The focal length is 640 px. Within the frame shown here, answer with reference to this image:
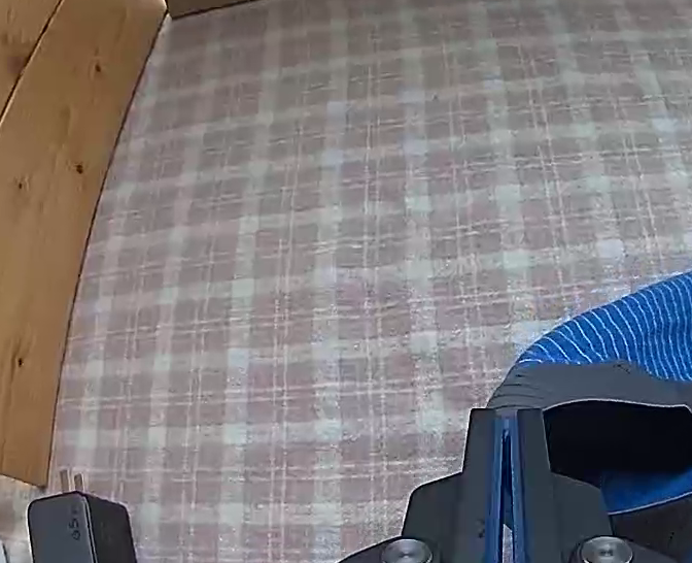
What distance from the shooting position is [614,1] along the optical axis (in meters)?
0.394

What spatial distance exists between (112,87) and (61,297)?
16.7 centimetres

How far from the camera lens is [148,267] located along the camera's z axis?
38.4cm

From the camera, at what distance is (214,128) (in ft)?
1.389

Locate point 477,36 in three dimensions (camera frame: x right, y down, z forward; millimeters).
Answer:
(85, -168, 405)

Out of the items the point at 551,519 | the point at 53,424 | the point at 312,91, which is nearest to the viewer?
the point at 551,519

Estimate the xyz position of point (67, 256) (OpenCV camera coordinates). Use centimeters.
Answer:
(-18.5, -1.4, 38.6)

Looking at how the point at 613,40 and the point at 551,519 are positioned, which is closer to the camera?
the point at 551,519

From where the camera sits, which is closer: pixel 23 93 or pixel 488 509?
pixel 488 509

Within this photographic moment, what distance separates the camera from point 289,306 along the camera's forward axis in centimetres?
34.6

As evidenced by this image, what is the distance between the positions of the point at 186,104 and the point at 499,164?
23.5 cm

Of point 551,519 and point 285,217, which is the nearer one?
point 551,519

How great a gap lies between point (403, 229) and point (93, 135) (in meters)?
0.238

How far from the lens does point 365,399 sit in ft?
1.026

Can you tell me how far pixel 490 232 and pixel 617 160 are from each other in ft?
0.289

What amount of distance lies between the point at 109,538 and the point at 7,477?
0.349 ft

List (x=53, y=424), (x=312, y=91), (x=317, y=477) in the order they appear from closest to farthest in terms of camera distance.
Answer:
1. (x=317, y=477)
2. (x=53, y=424)
3. (x=312, y=91)

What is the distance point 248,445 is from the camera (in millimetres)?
317

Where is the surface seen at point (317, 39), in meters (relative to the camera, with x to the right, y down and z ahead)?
(-0.027, -0.174, 0.439)

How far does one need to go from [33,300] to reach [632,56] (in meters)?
0.413

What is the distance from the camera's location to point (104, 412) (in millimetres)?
348

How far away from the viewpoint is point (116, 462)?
331 mm

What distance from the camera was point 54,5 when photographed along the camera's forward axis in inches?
15.25
